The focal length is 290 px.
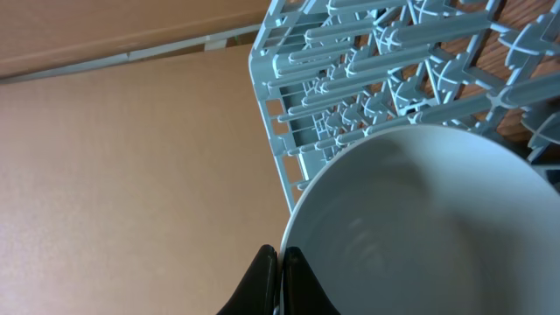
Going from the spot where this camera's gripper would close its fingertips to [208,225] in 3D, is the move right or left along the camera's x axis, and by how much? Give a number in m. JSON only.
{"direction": "left", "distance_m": 0.142}

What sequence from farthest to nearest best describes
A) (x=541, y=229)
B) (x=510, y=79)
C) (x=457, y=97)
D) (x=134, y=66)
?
(x=134, y=66)
(x=457, y=97)
(x=510, y=79)
(x=541, y=229)

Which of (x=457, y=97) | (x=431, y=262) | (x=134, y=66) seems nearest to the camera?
(x=431, y=262)

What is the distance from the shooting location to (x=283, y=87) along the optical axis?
477 mm

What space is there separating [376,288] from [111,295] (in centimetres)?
54.0

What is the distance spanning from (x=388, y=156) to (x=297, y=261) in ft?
0.209

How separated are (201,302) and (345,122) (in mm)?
430

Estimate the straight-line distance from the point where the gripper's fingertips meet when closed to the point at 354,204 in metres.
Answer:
0.051

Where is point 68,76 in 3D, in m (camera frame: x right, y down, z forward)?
(-0.399, -0.153, 0.529)

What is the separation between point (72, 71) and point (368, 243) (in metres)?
0.594

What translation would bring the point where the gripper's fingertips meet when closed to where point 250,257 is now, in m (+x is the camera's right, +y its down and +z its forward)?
(-0.060, 0.166, 0.474)

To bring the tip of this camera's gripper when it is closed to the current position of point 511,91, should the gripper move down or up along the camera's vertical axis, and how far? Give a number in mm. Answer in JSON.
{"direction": "up", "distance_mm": 62}

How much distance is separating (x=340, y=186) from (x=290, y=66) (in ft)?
1.226

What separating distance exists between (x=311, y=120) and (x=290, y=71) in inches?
3.54

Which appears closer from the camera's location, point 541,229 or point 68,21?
point 541,229

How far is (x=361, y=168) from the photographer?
0.120m

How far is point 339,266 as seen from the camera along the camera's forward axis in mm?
128

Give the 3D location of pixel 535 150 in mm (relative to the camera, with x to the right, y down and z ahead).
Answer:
(162, -5, 180)

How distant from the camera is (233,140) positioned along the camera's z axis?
1.954 ft

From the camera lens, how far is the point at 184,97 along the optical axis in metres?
0.583

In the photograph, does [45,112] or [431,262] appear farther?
[45,112]

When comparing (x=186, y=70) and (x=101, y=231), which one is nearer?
(x=101, y=231)

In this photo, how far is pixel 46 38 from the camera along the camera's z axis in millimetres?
407

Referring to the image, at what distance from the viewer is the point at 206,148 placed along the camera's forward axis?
0.580m

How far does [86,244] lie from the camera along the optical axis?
50.3cm

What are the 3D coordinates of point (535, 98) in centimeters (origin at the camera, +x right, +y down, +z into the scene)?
(11.3, -2.7, 12.5)

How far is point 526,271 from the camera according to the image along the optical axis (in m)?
0.111
